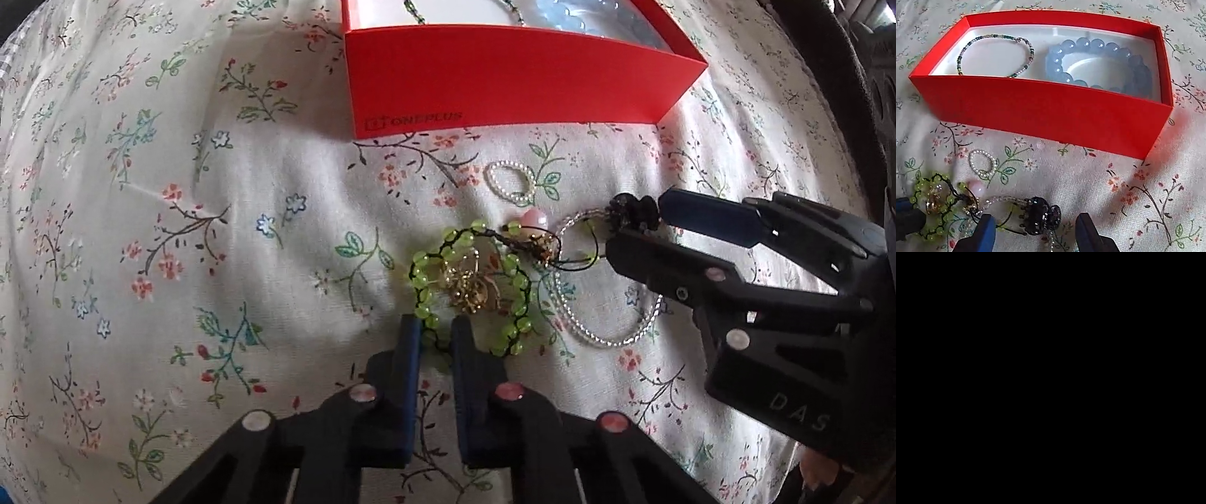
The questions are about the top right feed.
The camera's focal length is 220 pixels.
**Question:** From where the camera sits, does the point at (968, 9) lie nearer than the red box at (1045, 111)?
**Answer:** No

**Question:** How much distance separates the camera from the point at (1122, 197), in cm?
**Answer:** 12.9 cm

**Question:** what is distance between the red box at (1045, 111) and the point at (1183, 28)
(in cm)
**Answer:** 23.4 cm

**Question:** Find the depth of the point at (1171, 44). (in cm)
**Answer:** 21.3 cm

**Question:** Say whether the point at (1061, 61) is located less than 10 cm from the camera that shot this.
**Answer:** No

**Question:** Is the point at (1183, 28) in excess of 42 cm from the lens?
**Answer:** No

